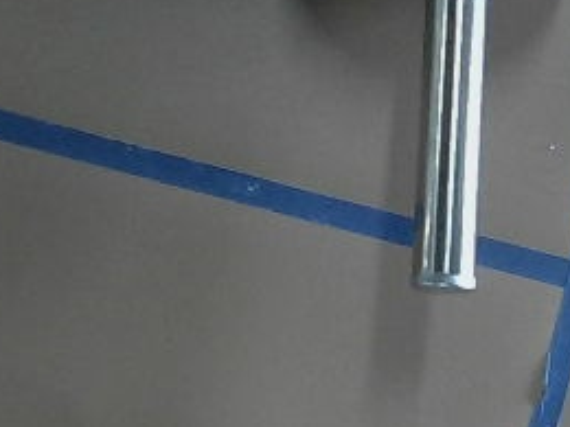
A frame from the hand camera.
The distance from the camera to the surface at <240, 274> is 34 centimeters.
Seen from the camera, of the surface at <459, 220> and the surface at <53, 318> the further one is the surface at <53, 318>.
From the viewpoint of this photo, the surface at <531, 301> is 34 centimeters away.
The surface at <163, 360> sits 34 centimeters from the camera.
